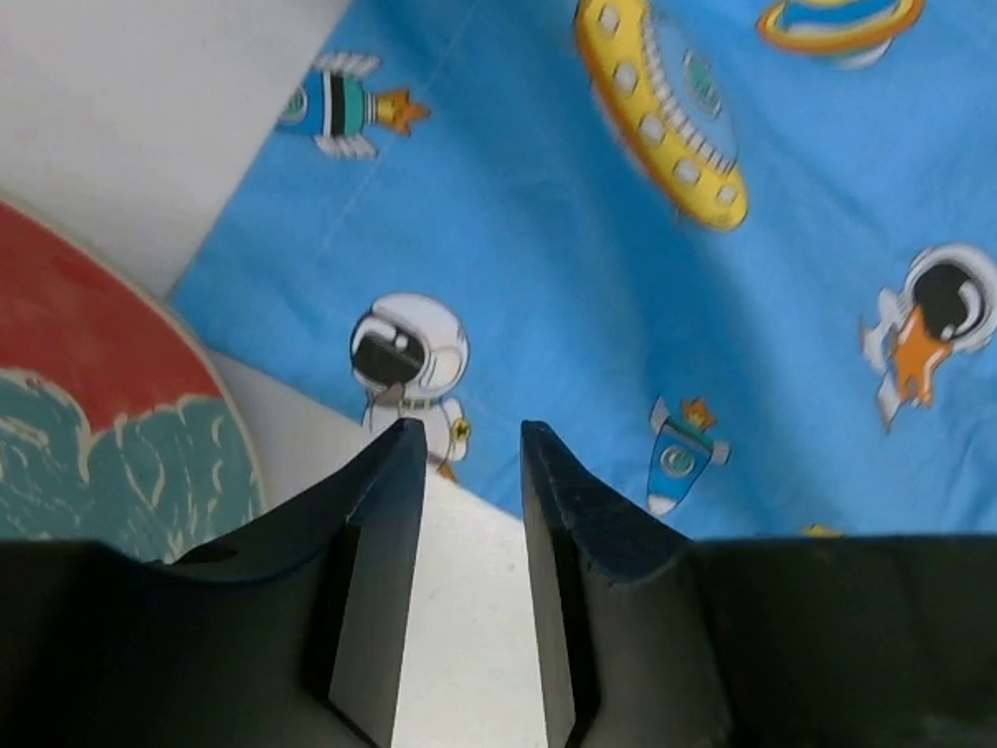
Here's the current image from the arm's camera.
To grasp the plate at column 104, row 433, the jaws have to slide left.
Along the camera's viewing axis, the plate at column 104, row 433 is 177 mm out.
Taken left-right from the claw, the blue cloth at column 770, row 260 is located 92 mm right.
